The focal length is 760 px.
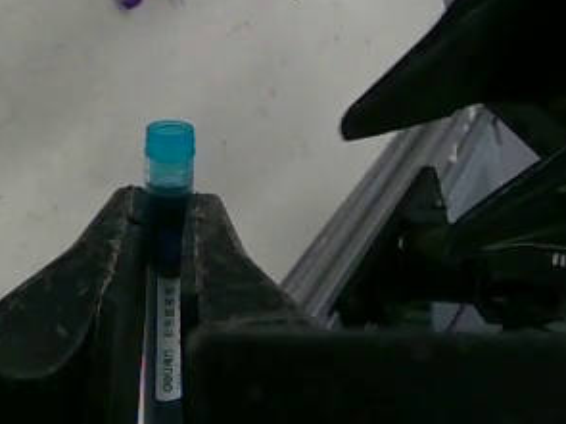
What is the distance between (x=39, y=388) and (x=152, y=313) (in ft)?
0.277

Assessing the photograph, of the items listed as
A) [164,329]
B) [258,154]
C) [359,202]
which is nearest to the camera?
[164,329]

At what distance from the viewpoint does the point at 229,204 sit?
434mm

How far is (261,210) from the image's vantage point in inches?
18.21

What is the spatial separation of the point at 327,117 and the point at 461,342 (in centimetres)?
50.4

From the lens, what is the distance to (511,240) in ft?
0.770

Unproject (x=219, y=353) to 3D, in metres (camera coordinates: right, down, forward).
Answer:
(-0.003, 0.006, 0.035)

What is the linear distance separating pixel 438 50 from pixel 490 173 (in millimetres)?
623

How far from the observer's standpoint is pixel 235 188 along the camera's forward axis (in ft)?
1.436

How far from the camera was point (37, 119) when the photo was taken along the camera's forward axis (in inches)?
12.27

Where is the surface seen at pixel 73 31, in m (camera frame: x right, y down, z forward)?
(-0.095, -0.081, 0.328)

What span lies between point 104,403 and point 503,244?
7.03 inches

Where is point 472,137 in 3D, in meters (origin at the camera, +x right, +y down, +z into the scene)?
(0.196, -0.079, 0.805)

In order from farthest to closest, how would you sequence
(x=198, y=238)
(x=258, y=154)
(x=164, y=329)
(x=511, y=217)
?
(x=258, y=154)
(x=511, y=217)
(x=164, y=329)
(x=198, y=238)

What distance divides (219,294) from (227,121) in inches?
13.54

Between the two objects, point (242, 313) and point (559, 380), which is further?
point (242, 313)

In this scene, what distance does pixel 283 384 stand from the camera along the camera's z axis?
1.34 inches

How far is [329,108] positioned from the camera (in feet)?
1.763

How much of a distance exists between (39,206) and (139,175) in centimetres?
6.5

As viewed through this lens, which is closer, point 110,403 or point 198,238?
point 110,403

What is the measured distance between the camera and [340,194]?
55.1 centimetres

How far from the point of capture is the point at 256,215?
458 mm

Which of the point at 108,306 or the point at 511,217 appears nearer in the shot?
the point at 108,306
